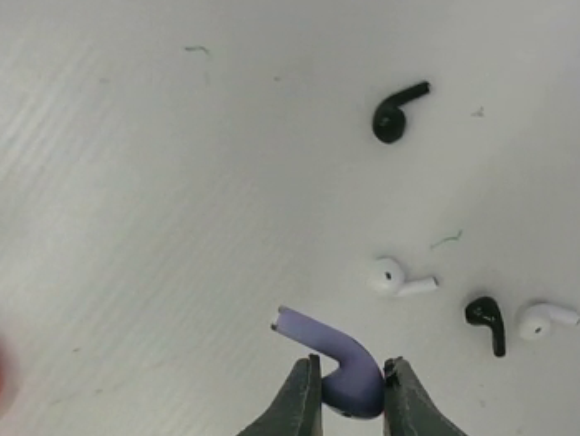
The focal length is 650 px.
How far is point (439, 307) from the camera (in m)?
0.306
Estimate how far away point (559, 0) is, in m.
0.291
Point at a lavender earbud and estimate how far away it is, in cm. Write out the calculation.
Position in the image: (335, 355)
Edges: (303, 314), (373, 416)
Size in pixels = sqrt((373 - 303)**2 + (416 - 314)**2) = 124 px
Actual size ~ 2.7 cm
Distance = focal length * actual size / size in pixels = 650 * 2.7 / 124 = 14.2 cm
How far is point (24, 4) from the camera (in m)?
0.250
